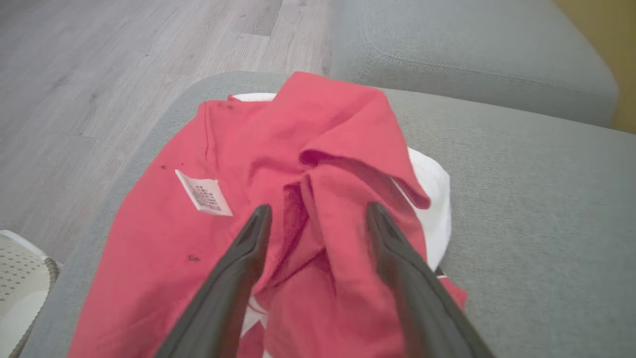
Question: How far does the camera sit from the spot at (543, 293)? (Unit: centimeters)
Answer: 17.5cm.

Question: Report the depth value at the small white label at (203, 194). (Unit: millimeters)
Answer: 147mm.

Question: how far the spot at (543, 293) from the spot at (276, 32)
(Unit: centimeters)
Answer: 122.0cm.

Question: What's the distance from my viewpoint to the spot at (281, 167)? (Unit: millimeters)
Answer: 139mm.

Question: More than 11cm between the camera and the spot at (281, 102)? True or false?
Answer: True.

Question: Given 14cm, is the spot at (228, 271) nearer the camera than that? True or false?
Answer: True.

